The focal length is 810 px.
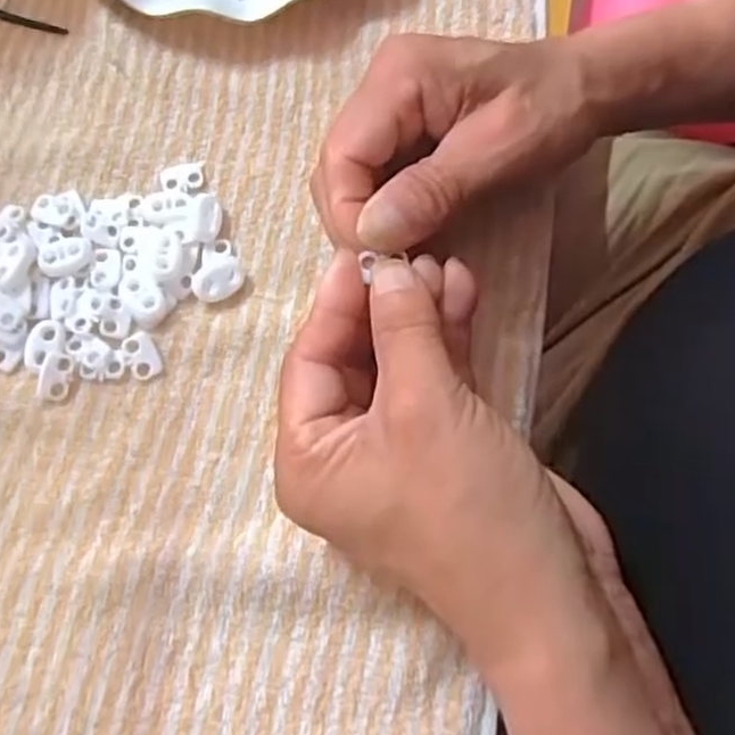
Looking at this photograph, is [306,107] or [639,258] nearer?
[306,107]

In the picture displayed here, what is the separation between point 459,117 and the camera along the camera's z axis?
28.8 cm

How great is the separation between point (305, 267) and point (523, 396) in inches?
3.93

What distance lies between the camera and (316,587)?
299mm

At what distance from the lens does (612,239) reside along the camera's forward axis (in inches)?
16.65

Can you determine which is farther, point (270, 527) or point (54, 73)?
point (54, 73)

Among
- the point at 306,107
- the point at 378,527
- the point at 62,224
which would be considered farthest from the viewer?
the point at 306,107

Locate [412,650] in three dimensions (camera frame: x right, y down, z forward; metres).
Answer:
(0.013, 0.094, 0.303)

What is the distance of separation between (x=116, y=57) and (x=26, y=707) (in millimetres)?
272

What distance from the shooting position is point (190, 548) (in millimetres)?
301

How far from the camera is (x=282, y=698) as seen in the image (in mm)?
295

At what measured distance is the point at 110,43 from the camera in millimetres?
358

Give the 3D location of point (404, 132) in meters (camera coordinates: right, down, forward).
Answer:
(0.013, -0.085, 0.287)

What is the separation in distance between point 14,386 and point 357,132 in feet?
0.549

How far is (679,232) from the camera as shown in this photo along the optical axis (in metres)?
0.408

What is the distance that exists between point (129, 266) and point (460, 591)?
0.590ft

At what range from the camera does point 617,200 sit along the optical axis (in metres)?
0.429

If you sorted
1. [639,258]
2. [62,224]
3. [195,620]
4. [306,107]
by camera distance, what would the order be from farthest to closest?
1. [639,258]
2. [306,107]
3. [62,224]
4. [195,620]

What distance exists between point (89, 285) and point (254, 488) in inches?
4.17

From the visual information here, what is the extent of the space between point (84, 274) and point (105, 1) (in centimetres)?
14.3

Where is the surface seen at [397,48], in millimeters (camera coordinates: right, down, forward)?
(11, -116, 283)

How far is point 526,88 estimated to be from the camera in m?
0.280
